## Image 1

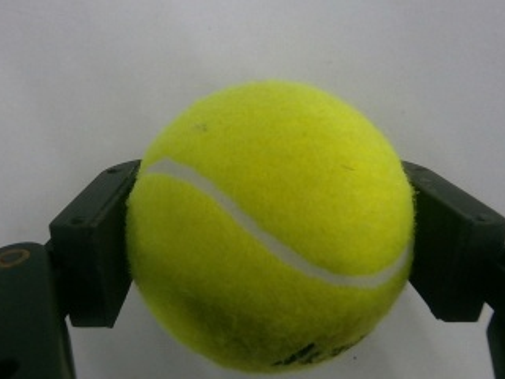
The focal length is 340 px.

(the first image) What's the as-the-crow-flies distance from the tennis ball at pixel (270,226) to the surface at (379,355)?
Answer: 3.6 inches.
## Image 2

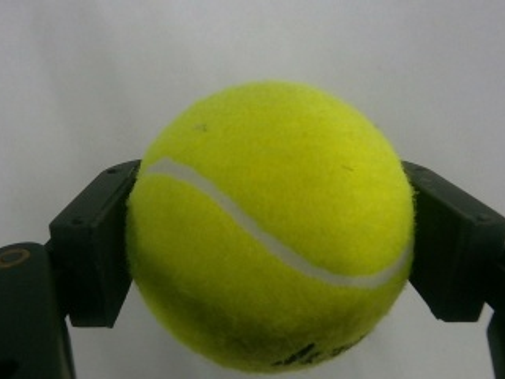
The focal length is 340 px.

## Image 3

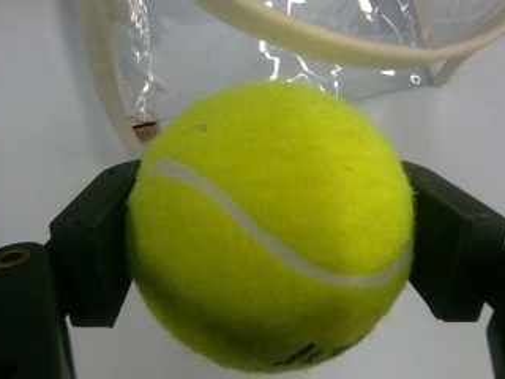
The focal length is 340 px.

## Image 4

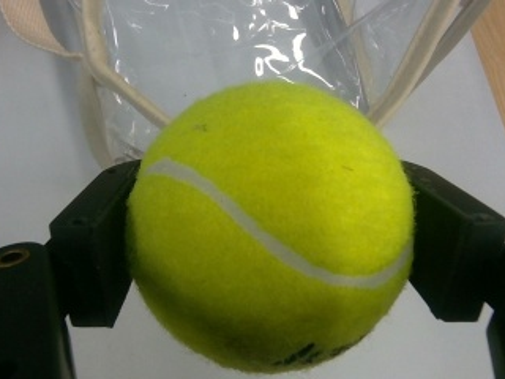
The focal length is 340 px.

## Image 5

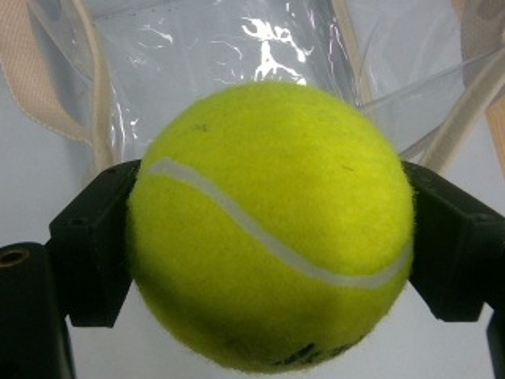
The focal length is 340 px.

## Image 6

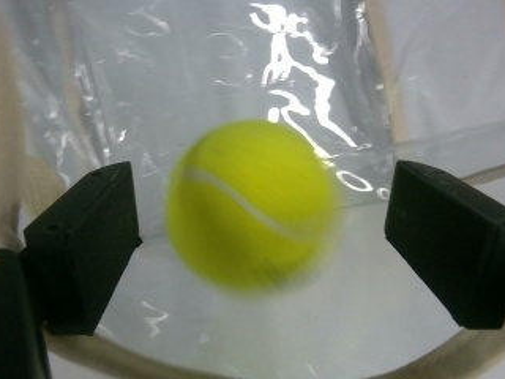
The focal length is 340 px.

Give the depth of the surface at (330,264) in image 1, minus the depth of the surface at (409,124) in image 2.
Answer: -3.3 inches.
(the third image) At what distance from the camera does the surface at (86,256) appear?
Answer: 2.7 inches.
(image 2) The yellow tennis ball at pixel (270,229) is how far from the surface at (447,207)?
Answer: 1.6 inches.
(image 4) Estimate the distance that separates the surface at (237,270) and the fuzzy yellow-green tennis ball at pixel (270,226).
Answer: 0.4 inches.
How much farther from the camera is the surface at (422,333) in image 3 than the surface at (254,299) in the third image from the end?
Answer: 8.2 inches.
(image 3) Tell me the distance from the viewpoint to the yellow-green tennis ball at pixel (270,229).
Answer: 2.6 inches.
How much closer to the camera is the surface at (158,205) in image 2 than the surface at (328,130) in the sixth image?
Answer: 7.9 inches.
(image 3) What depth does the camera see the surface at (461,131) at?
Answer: 10.8 inches.
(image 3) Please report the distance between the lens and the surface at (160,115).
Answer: 10.8 inches.
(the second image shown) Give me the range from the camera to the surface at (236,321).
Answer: 2.6 inches.
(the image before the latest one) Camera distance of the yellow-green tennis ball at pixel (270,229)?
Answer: 2.5 inches.
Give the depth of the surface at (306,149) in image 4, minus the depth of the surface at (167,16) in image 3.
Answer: -8.2 inches.
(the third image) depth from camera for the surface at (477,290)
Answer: 3.0 inches.
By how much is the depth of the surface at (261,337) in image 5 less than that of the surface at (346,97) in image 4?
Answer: 10.2 inches.
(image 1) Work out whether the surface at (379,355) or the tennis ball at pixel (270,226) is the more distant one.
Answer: The surface at (379,355).
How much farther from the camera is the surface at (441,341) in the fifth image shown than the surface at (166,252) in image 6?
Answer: 2.2 inches.
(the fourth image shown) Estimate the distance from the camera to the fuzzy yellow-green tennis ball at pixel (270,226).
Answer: 2.5 inches.
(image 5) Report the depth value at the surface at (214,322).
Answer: 2.6 inches.
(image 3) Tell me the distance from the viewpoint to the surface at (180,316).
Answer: 2.7 inches.
